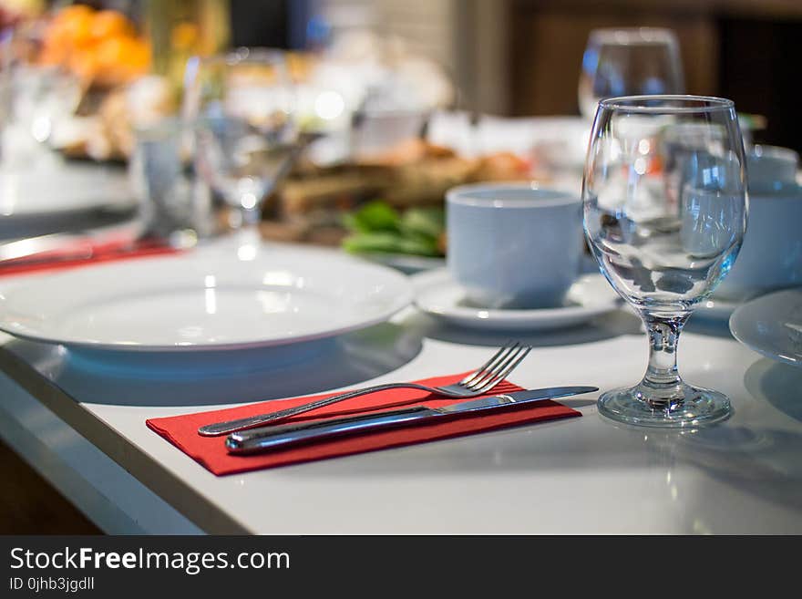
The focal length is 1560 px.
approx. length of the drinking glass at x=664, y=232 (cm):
16.0
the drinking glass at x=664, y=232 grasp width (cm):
7.6
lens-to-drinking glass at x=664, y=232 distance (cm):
76.2
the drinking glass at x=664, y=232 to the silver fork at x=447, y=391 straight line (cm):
13.9
